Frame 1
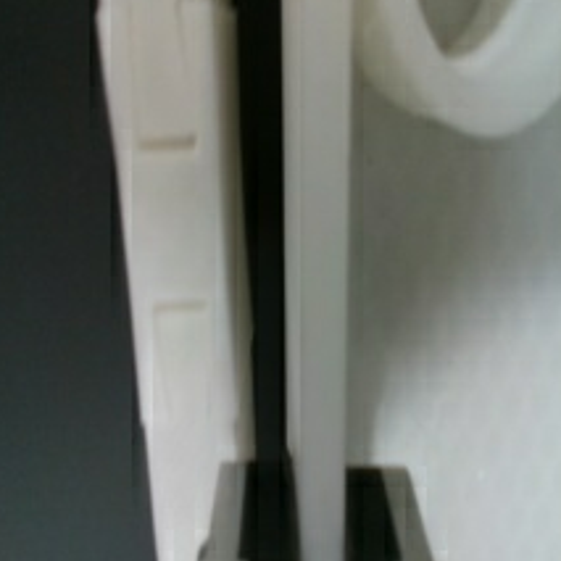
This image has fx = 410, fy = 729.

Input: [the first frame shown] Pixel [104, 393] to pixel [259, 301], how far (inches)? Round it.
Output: Just about 2in.
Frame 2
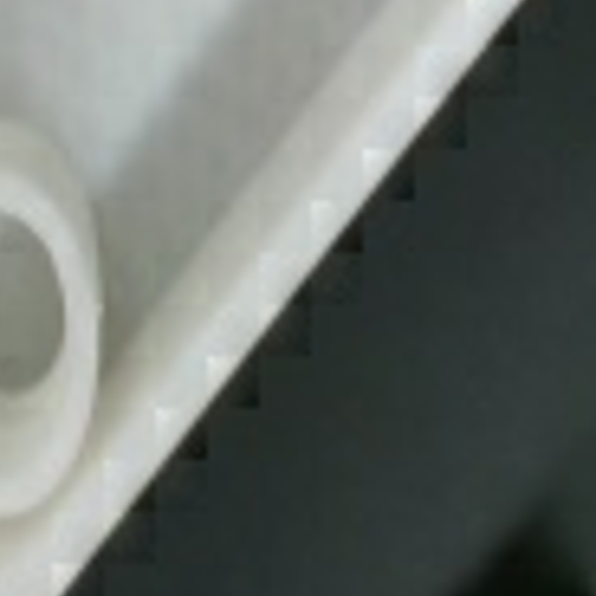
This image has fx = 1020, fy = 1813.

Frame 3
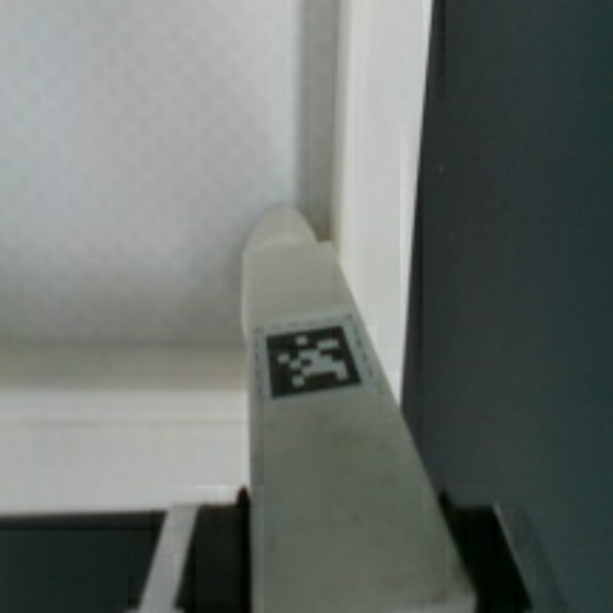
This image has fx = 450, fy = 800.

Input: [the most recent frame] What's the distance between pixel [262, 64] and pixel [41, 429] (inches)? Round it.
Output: Somewhere around 4in.
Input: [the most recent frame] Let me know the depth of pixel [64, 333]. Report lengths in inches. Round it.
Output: Close to 7in.
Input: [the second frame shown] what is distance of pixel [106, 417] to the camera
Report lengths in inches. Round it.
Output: Roughly 7in.
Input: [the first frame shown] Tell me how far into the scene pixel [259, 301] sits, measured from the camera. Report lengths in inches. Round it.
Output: About 5in from the camera.
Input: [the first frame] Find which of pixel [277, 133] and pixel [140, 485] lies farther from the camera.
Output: Farther: pixel [140, 485]
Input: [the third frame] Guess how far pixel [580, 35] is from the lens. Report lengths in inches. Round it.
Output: That's 7in.
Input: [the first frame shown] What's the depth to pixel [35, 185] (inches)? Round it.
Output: Depth: 4in.
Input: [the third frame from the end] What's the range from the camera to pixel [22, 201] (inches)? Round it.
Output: Pixel [22, 201] sits about 5in away.
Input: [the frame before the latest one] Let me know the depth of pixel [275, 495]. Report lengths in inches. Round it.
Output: About 8in.
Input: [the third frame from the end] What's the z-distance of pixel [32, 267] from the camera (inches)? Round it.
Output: I'd say 5in.
